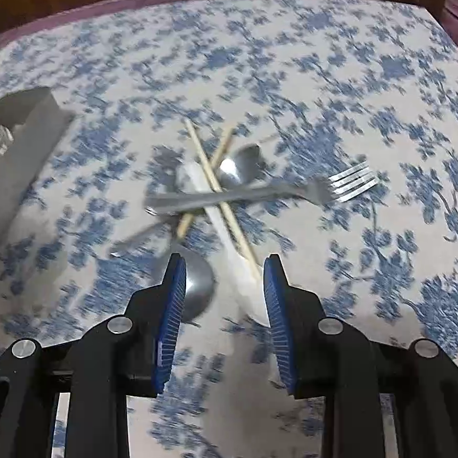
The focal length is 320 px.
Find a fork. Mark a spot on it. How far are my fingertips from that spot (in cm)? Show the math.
Where the fingertips would meet: pixel (227, 274), depth ≈ 12.9 cm
Fork: pixel (341, 187), depth ≈ 24.5 cm
Ahead = object depth - fingertip depth = 24.5 - 12.9 = 11.6 cm
Right of the fingertips ≈ 9.1 cm
Down from the fingertips ≈ -3.5 cm
Total distance = √(ahead² + right² + down²) = √(11.6² + 9.1² + (-3.5)²) = 15.2 cm
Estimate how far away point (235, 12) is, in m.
0.521
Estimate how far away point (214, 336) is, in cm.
18.6
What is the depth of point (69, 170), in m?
0.309
